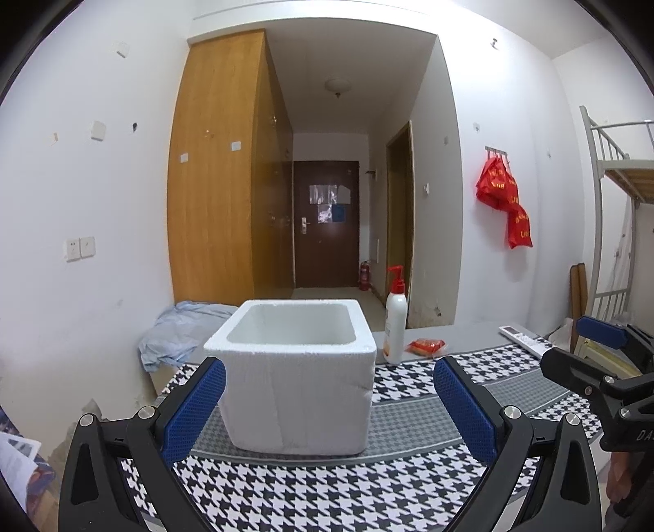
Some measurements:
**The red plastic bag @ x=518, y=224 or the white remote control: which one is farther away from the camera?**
The red plastic bag is further.

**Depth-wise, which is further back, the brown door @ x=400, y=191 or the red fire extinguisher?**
That's the red fire extinguisher.

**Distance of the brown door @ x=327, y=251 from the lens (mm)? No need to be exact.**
Looks like 3924 mm.

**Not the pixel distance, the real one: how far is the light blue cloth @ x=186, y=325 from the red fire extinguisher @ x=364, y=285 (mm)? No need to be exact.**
That's roughly 2952 mm.

